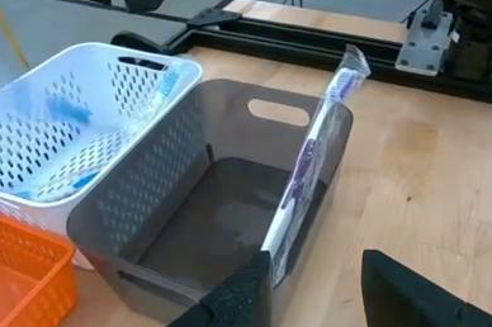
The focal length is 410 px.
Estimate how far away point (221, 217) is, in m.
0.350
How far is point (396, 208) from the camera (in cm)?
35.6
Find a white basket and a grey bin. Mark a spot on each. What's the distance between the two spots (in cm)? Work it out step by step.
White basket: pixel (3, 152), depth: about 34.7 cm
Grey bin: pixel (169, 222), depth: about 34.7 cm
Offset across the image: about 15.4 cm
Depth offset = 34.7 - 34.7 = 0.0 cm
Total distance = sqrt(offset across the image^2 + depth offset^2) = sqrt(15.4^2 + 0.0^2) = 15.4 cm
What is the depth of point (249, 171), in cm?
38.7
